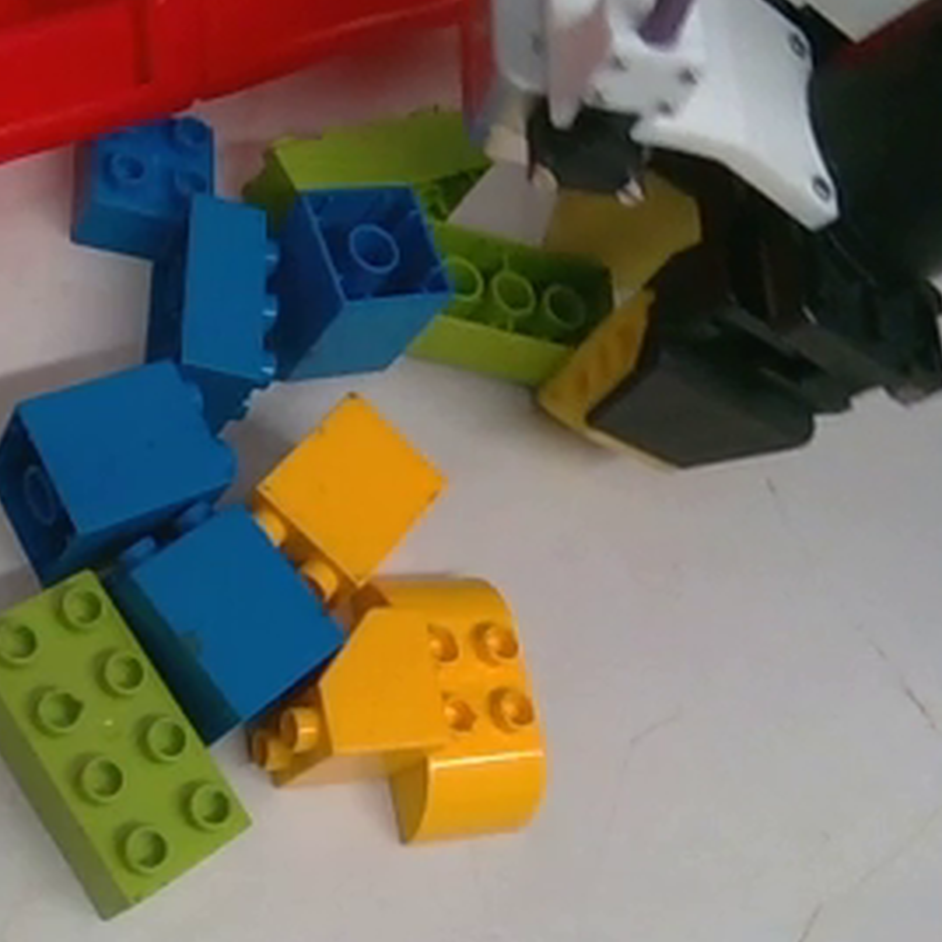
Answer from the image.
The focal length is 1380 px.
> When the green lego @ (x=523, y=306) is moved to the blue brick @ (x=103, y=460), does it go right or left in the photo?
Left
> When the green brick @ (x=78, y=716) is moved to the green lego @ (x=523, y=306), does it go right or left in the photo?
Right
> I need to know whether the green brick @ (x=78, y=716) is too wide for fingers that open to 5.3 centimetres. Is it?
No
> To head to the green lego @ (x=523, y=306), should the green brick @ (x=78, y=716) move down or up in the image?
Up
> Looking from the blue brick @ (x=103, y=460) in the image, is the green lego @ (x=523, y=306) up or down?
Up
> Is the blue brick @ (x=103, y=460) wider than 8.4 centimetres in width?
No
